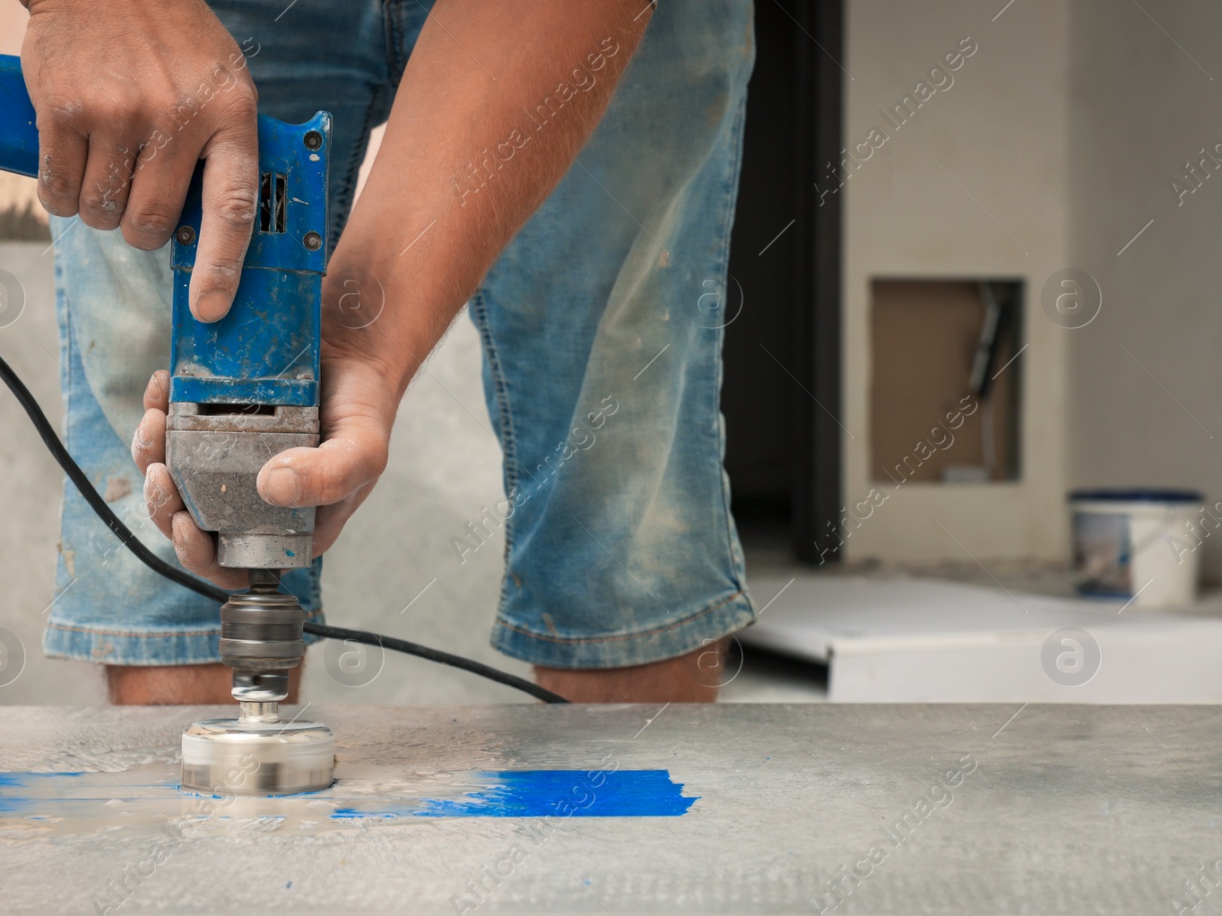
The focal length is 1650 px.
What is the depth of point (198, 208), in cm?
92.0
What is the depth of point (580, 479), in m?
1.33
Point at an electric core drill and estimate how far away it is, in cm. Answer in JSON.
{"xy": [227, 419], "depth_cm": 90.4}
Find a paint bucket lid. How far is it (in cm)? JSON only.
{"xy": [1138, 495], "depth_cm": 245.1}
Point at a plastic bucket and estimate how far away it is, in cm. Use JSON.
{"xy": [1136, 545], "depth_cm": 242.1}
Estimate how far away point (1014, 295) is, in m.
3.29
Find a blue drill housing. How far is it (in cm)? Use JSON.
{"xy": [273, 257], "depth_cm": 91.4}
